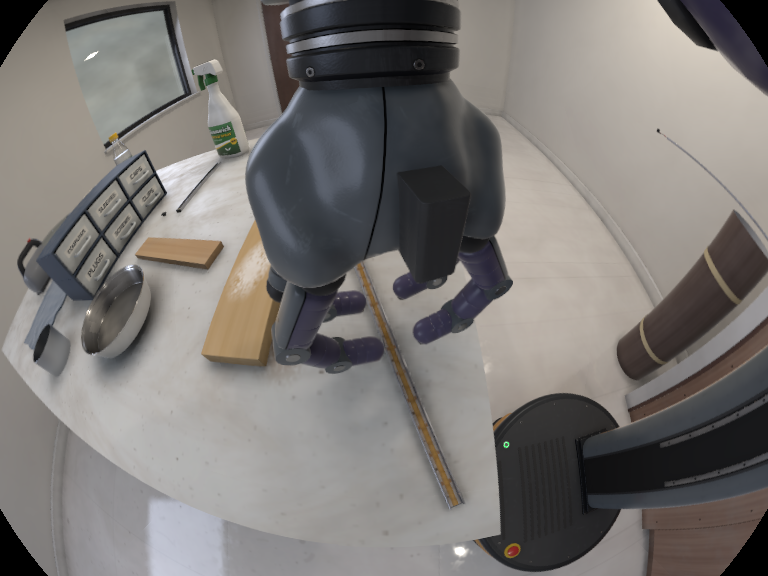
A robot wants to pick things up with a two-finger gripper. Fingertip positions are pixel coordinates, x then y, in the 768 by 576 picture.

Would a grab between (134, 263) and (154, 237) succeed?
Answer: No

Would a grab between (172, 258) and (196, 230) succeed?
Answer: No

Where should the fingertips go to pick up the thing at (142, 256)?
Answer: [[158, 269], [183, 236]]

